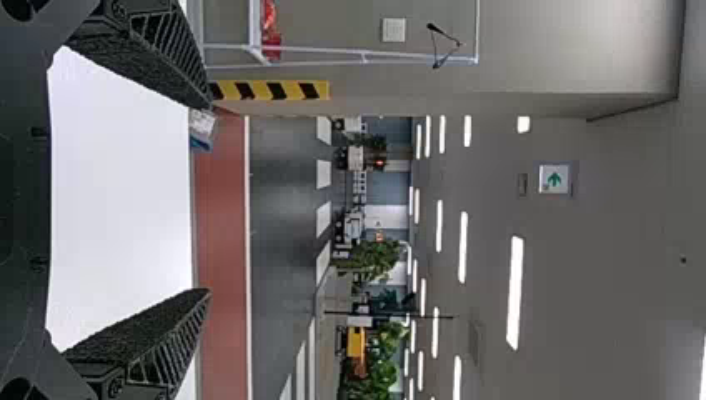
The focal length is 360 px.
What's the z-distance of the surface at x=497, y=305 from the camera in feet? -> 15.5 feet.
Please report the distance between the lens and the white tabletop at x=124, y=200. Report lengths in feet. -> 1.3 feet.
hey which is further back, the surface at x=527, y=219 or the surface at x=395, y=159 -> The surface at x=395, y=159.
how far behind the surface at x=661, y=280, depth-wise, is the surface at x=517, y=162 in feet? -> 7.1 feet.
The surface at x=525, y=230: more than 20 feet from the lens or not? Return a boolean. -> False
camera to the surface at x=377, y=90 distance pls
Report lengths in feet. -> 6.7 feet.
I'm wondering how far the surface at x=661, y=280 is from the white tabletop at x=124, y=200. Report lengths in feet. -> 8.5 feet.
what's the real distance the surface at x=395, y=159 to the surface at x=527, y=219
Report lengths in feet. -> 25.3 feet.
